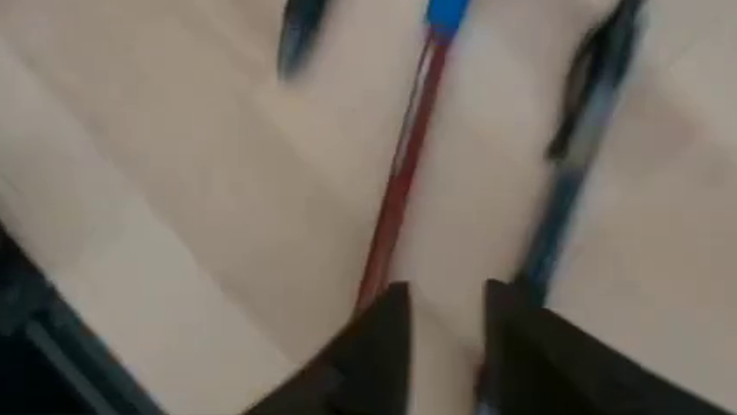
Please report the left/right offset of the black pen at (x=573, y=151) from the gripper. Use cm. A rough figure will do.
Approximately 4 cm to the right.
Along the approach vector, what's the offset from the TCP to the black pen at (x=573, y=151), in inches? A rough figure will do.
2 in along the approach axis.
